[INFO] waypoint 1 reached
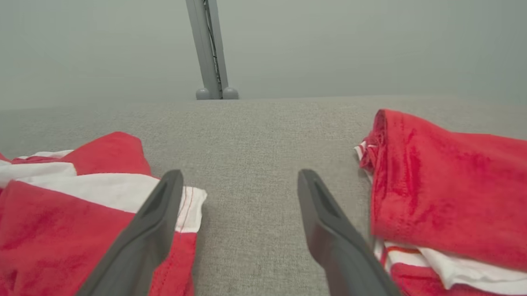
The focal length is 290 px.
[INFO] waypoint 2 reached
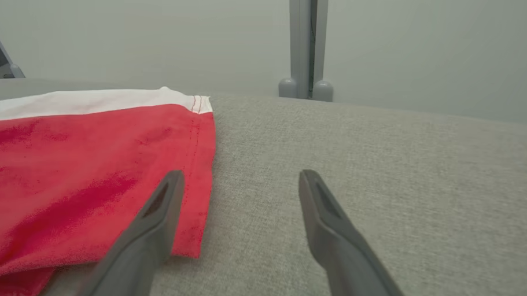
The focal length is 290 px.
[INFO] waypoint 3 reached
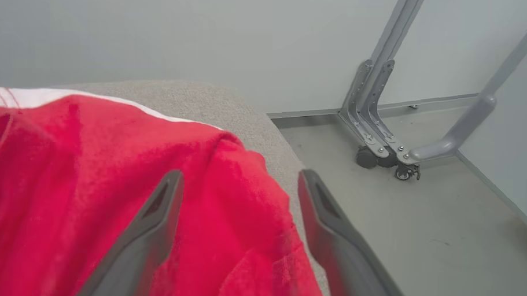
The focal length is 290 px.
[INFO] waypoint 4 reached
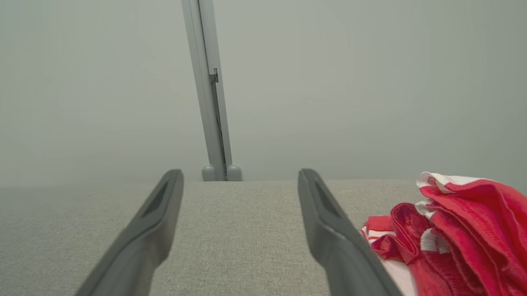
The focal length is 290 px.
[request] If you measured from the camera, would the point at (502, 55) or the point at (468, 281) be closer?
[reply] the point at (468, 281)
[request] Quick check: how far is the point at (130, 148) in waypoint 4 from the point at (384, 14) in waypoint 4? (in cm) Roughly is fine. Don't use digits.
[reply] seventy-two centimetres
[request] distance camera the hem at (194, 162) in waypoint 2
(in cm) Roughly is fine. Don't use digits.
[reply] seventeen centimetres
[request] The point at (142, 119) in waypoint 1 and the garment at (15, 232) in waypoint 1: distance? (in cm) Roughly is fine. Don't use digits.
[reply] twenty-three centimetres
